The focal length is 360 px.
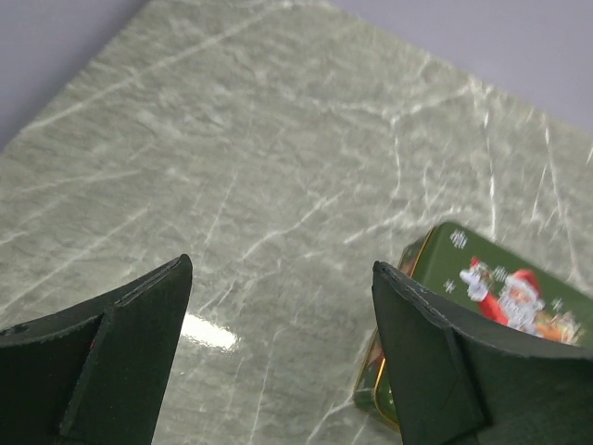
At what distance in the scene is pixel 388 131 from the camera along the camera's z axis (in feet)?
1.417

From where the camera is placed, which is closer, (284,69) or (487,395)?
(487,395)

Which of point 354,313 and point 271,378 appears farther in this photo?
point 354,313

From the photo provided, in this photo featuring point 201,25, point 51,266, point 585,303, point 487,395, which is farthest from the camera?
point 201,25

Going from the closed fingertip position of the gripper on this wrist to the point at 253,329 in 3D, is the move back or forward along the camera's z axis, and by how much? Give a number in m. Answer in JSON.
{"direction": "forward", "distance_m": 0.151}

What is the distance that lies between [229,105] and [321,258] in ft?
0.628

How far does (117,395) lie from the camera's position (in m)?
0.090

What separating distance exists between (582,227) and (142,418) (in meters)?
0.532

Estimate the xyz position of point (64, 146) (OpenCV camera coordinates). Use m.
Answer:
(-0.209, -0.071, 0.324)

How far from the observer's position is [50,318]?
3.35 inches

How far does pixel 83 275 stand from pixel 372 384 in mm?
238

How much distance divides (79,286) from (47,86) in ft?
0.671

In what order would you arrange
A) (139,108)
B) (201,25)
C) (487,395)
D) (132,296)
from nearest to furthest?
(487,395) → (132,296) → (139,108) → (201,25)

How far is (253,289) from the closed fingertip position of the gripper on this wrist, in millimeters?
171

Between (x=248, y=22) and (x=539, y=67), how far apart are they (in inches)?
15.40

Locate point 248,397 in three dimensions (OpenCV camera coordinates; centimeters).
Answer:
(-3.6, 13.3, 27.8)

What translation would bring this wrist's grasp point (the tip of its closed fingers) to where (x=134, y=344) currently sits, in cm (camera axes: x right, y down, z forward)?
(-3.8, 1.5, -5.0)

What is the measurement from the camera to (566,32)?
0.442 meters

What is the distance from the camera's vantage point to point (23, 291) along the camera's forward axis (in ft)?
0.886

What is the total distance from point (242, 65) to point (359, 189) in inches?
7.77

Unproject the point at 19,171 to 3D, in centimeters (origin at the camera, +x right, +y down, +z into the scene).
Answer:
(-23.4, -4.6, 30.5)

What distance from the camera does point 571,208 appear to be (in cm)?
45.7

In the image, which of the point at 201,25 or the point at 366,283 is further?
the point at 201,25

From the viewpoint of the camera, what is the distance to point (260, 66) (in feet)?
1.389

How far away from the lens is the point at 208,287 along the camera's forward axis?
305mm

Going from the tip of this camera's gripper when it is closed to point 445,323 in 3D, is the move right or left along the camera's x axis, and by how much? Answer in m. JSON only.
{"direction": "right", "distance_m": 0.041}

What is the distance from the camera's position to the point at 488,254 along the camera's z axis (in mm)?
309
